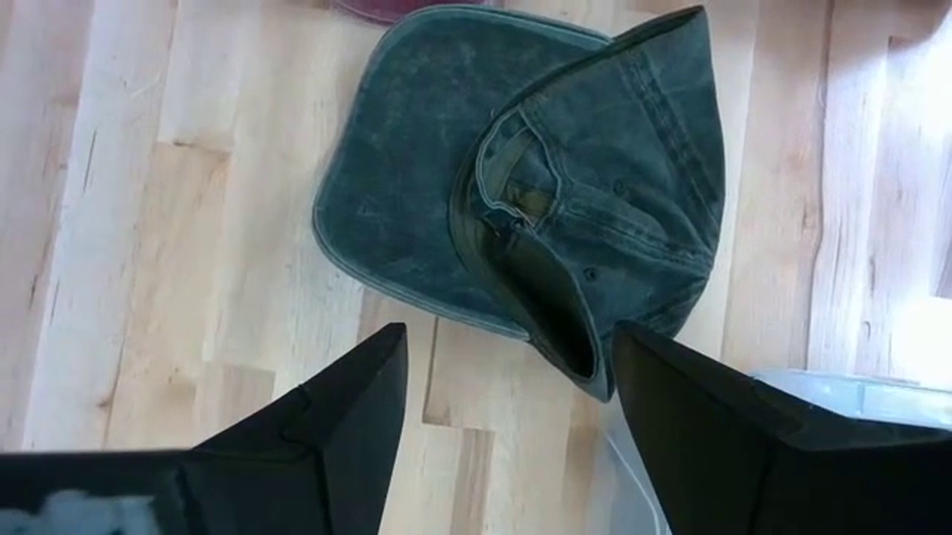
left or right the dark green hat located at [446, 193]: left
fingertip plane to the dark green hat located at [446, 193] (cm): 17.9
